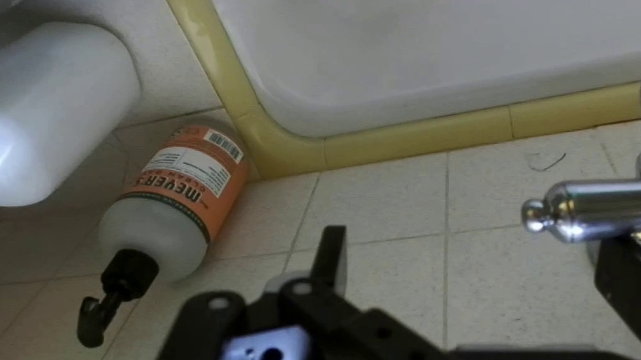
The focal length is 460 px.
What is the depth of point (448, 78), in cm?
37.1
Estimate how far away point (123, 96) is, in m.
0.331
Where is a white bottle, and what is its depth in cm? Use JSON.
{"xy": [49, 112], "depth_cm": 26.9}
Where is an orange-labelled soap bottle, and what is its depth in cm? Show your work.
Location: (181, 176)
Edge pixels: (77, 326), (237, 139)
Apparent span = √((237 - 77)² + (326 - 139)²) = 246 px
Real span ≈ 17.1 cm
Depth = focal length × real span / apparent span = 460 × 17.1 / 246 = 32.0 cm
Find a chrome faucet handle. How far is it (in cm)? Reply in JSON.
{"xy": [632, 210], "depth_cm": 13.0}
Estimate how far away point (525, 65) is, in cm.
35.4
